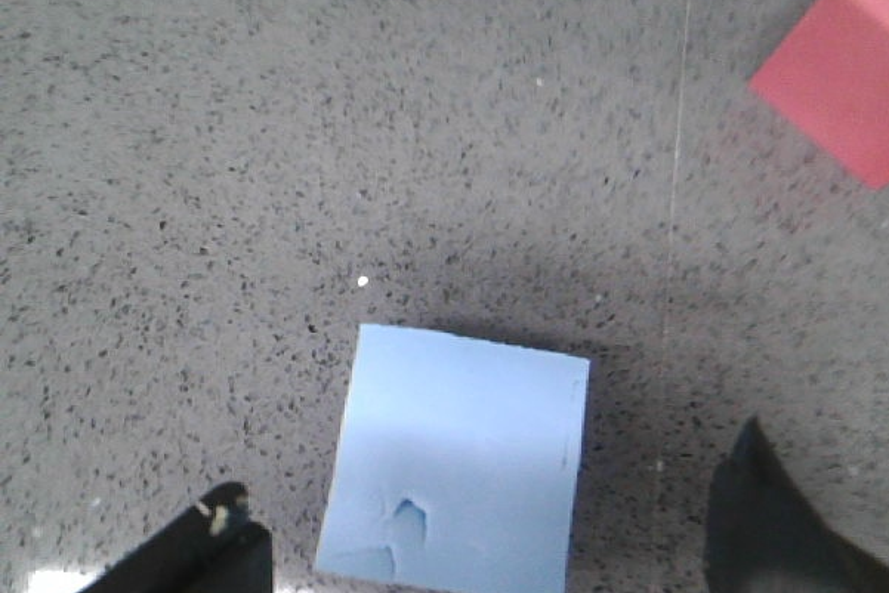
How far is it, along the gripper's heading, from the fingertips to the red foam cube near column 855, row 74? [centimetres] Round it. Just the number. 15
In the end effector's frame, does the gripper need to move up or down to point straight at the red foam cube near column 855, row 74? up
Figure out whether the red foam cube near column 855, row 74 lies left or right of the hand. right
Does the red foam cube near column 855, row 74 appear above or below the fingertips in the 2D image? above
